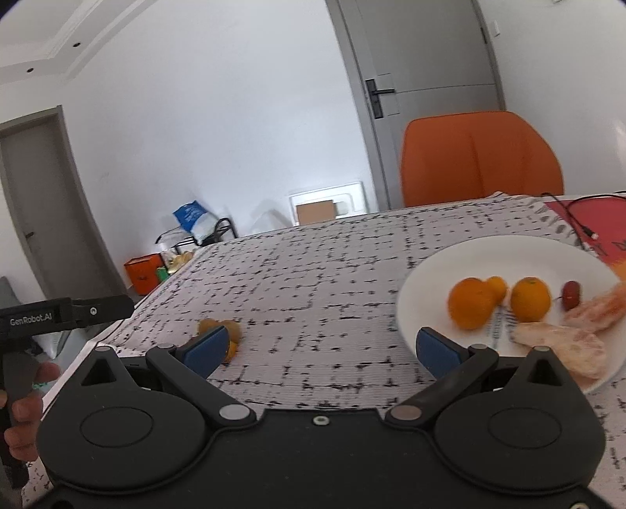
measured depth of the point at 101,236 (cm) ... 217.6
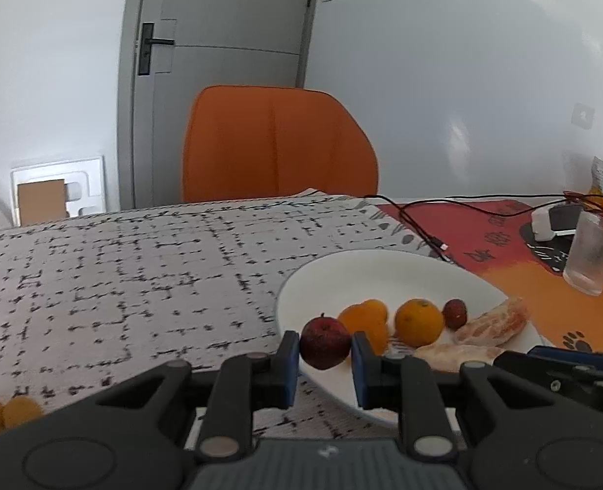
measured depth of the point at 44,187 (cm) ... 129.7
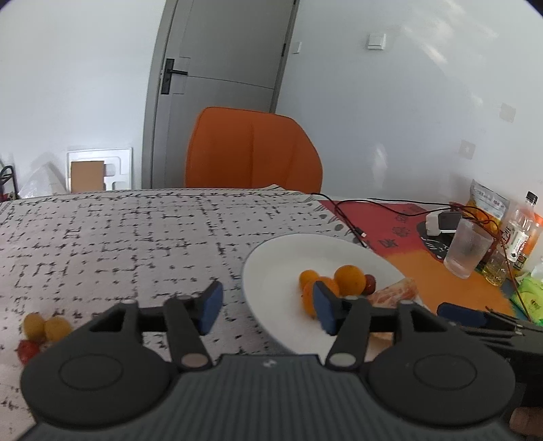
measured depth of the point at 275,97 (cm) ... 162.6
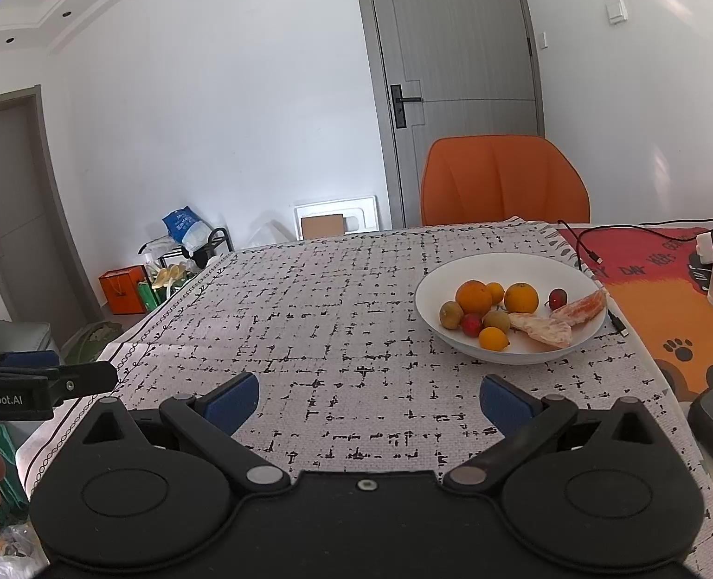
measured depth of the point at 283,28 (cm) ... 144.4
